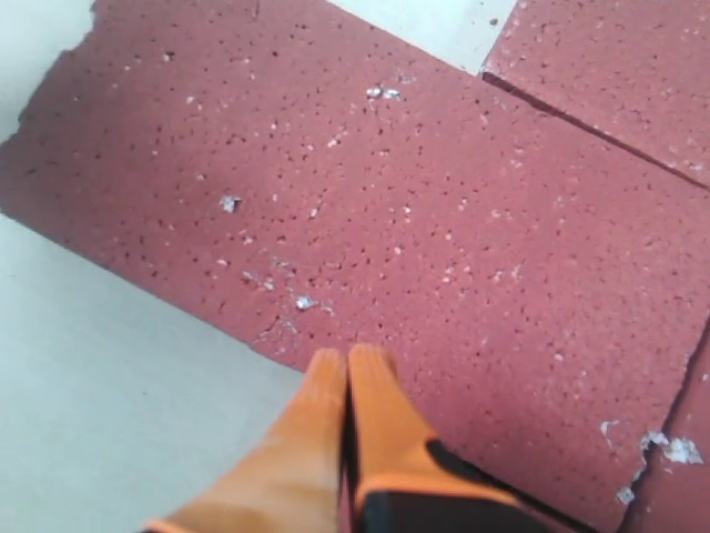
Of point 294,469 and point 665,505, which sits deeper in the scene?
My answer is point 665,505.
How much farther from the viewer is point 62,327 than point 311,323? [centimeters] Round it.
Point 62,327 is 5 cm farther back.
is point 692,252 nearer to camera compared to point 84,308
yes
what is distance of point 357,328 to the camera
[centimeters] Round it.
Point 357,328 sits about 18 cm away.
